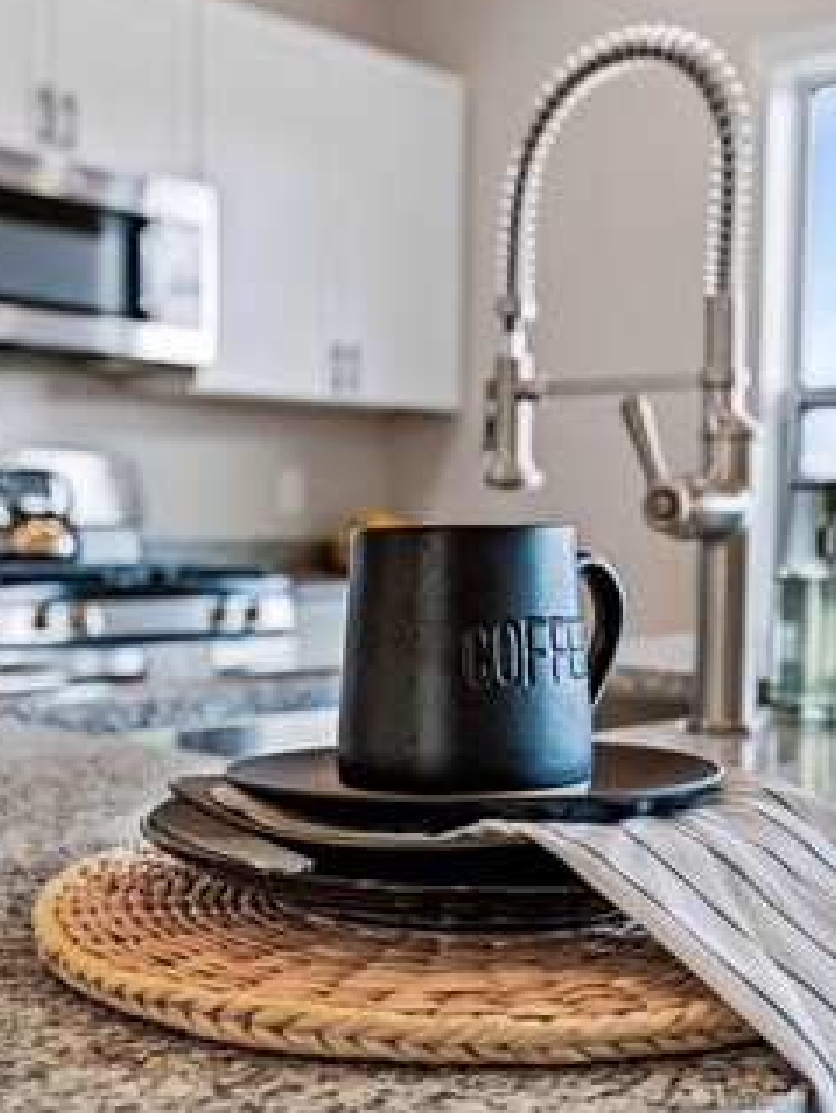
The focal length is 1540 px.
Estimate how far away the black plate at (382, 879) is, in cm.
59.0
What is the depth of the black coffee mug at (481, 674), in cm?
61.5
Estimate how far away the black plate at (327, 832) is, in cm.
60.4
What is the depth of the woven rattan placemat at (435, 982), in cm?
53.2
